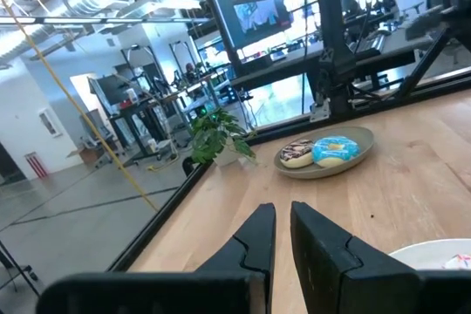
**What gripper opening do I need for the blue-iced donut seen at (335, 148)? (in inches) A rough figure will do.**
3 inches.

**Find the real distance, not the image one, between the grey plate seen at (357, 133) and the blue-iced donut seen at (335, 148). (in inches) A rough figure will do.**
4 inches.

**Along the viewing direction, how far away is the grey plate seen at (357, 133)? (in inches) A rough figure will do.**
23 inches.

**Depth of the blue-iced donut seen at (335, 148) from the viewer? (in inches) A rough figure will do.**
20 inches.

